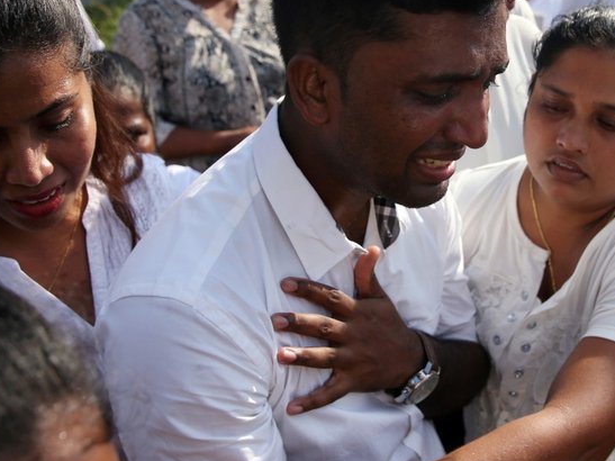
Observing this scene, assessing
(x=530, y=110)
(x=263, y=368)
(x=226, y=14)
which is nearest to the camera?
(x=263, y=368)

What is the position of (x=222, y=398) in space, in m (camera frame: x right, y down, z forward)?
(-0.12, 0.23, 1.27)

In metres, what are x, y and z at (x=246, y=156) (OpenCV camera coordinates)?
(-0.10, -0.12, 1.45)

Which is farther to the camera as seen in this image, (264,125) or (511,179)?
(511,179)

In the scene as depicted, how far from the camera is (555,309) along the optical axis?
176 centimetres

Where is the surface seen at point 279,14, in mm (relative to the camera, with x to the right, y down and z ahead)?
(-47, -361, 1431)

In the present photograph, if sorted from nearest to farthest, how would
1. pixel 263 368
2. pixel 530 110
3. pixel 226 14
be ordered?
pixel 263 368 → pixel 530 110 → pixel 226 14

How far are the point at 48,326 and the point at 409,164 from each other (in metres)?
0.62

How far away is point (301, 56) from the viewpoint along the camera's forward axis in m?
1.37

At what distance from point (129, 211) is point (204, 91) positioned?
144 centimetres

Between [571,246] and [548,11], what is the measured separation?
1996 mm

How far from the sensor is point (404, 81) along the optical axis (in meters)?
1.31

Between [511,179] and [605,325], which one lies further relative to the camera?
[511,179]

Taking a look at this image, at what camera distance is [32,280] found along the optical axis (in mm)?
1649

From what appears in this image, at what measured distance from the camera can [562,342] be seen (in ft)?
5.83

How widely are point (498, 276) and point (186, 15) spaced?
6.06 ft

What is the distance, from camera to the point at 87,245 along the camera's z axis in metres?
1.80

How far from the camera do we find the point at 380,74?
4.30 feet

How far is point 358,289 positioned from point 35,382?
0.71 meters

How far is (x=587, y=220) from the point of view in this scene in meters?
1.81

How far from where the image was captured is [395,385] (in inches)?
58.5

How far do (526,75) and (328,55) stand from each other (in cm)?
115
